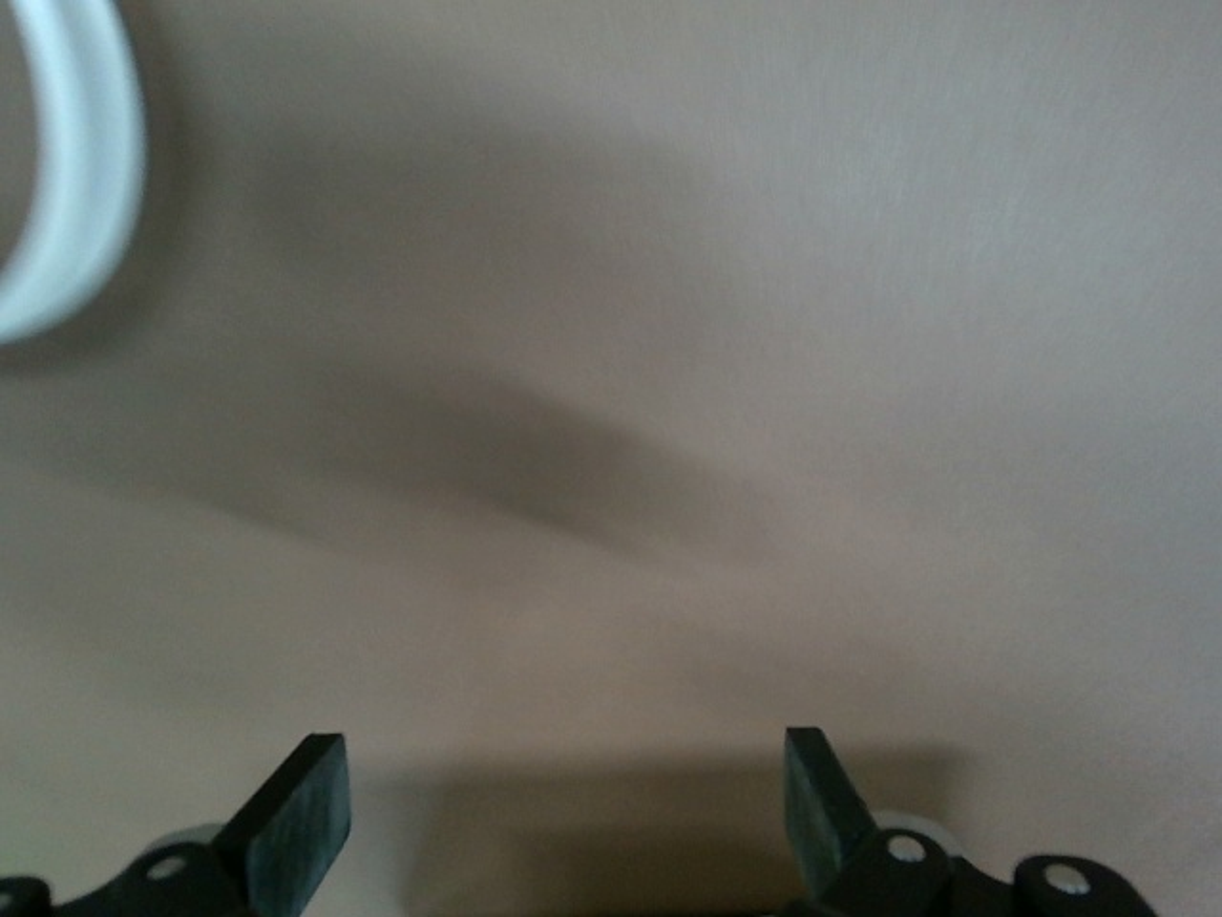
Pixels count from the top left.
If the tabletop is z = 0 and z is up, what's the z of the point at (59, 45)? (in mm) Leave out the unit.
20

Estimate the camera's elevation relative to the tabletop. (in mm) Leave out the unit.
223

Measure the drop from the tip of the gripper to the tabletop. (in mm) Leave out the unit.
100

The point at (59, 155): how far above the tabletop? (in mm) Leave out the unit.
25

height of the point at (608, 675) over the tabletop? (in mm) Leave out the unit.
0

